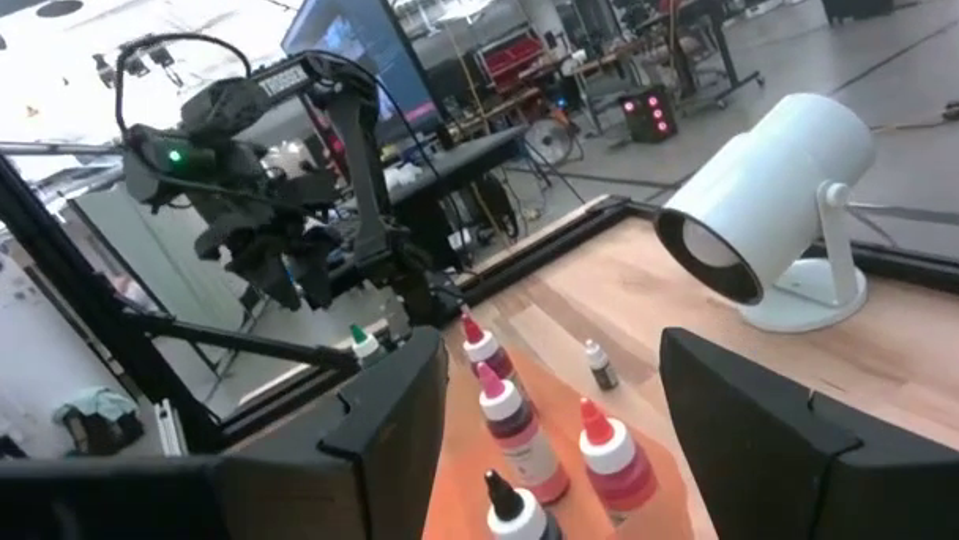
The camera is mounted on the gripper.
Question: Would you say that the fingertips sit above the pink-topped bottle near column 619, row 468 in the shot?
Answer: Yes.

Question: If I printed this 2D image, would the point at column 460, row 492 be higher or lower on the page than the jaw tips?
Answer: The point at column 460, row 492 is lower in the 2D image.

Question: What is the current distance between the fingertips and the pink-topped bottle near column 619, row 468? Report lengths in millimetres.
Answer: The separation between the fingertips and the pink-topped bottle near column 619, row 468 measures 190 mm.

